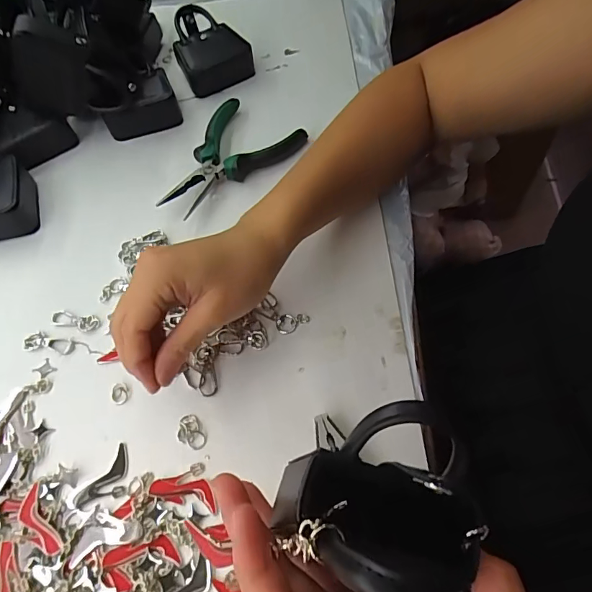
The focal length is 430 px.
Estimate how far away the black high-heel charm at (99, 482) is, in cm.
29.3
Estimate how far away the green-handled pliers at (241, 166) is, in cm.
42.3
